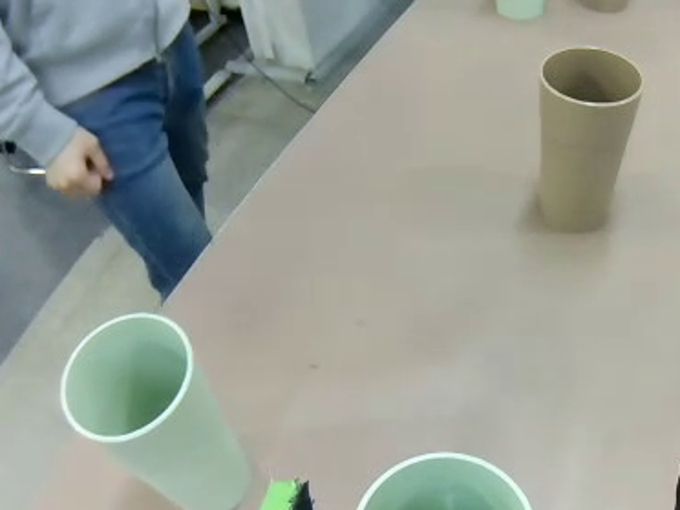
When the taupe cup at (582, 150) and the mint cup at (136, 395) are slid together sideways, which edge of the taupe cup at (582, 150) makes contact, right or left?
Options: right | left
left
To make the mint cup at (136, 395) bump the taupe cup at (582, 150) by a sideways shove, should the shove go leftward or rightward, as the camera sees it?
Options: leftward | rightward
rightward
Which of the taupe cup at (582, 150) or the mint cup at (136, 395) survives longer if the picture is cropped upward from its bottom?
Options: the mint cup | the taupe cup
the taupe cup
